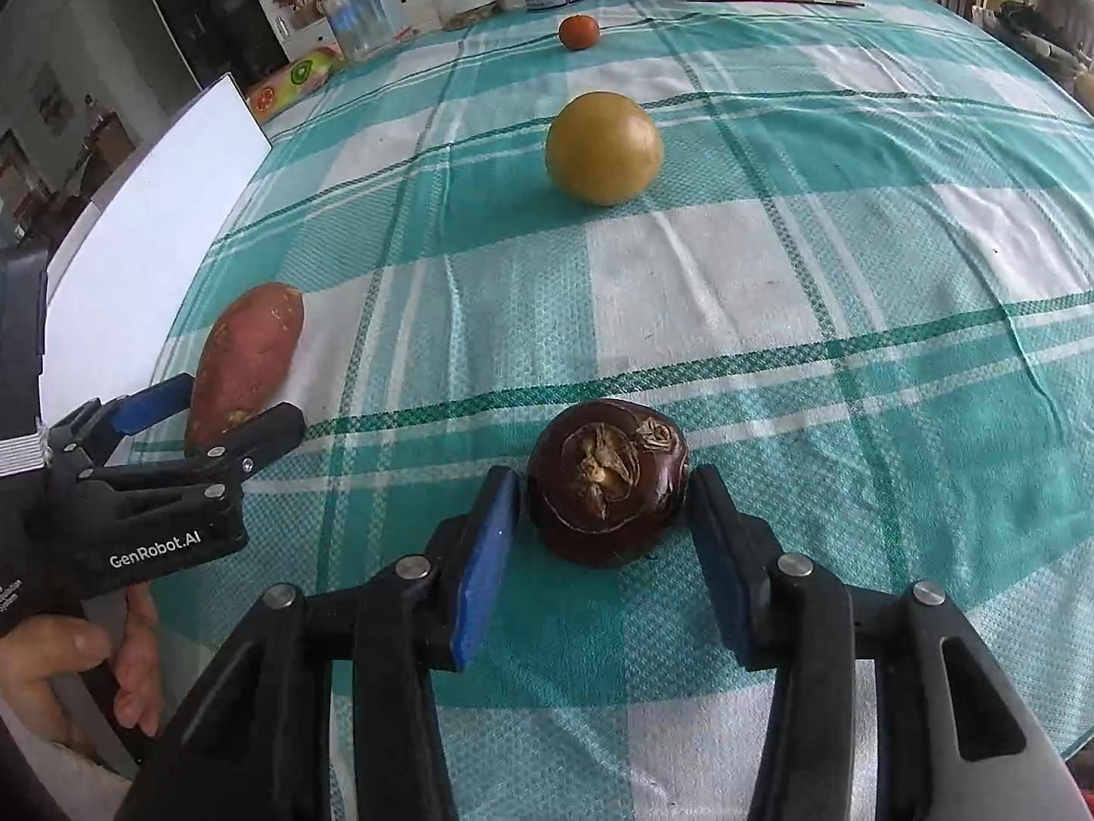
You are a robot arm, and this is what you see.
Measured side to side, is the dark brown round fruit located at (607,471) larger than 9.5 centimeters? -> No.
Which is the more faraway one, the small orange fruit located at (578,31) or the dark brown round fruit located at (607,471)? -> The small orange fruit.
Can you estimate how far the small orange fruit located at (578,31) is from the dark brown round fruit located at (607,471), in centimeters? -> Roughly 33.5 centimeters.
